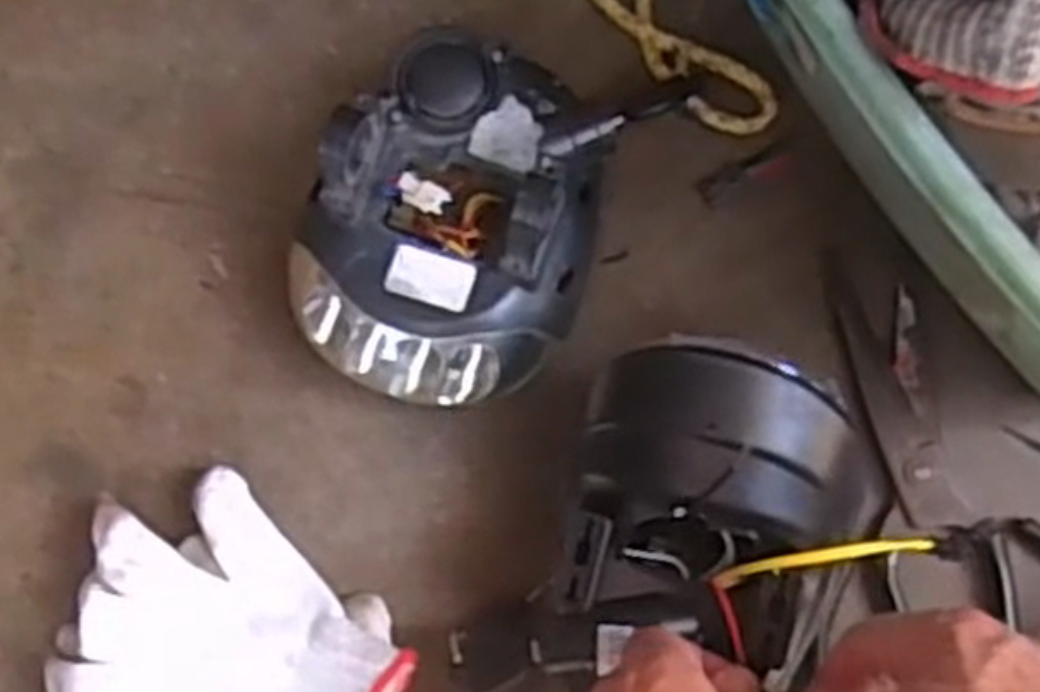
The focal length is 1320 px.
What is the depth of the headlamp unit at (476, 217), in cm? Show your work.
Endpoints: (503, 45), (398, 401)
True size ≈ 14.9 cm
Size in pixels = √((503 - 398)² + (401 - 45)²) = 371 px
Distance from the camera = focal length × true size / size in pixels = 1320 × 14.9 / 371 = 53.0 cm
